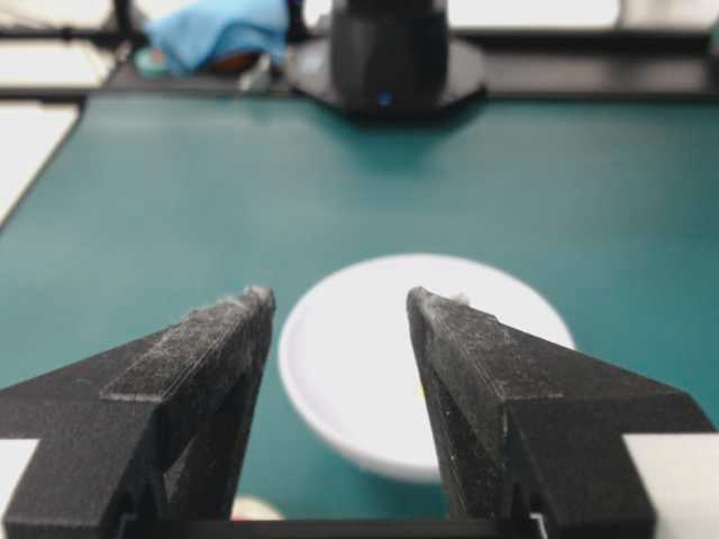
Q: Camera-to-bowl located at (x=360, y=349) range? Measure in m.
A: 0.445 meters
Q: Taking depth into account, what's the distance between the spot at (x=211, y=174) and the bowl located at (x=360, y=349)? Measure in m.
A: 0.290 meters
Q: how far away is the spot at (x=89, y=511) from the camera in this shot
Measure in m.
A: 0.071 meters
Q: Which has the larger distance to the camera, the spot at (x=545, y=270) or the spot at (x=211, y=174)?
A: The spot at (x=211, y=174)
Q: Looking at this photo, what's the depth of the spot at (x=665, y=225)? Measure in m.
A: 0.594 meters
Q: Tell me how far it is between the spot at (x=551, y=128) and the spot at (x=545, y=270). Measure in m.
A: 0.238 meters
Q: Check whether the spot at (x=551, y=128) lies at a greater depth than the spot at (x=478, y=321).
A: Yes
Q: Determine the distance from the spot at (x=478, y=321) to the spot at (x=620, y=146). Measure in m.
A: 0.631 meters
